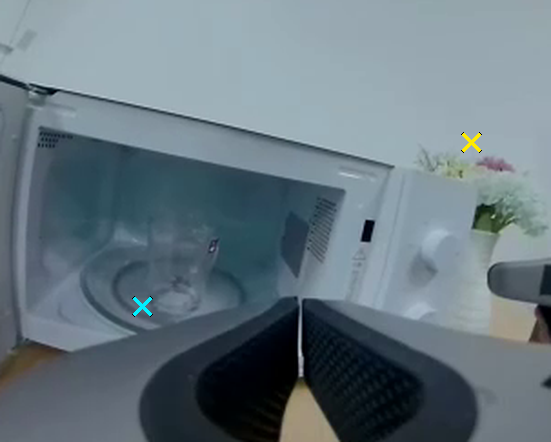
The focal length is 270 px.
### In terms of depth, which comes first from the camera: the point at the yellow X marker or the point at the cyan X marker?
the point at the cyan X marker

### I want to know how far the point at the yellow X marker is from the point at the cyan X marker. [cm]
116.9 cm

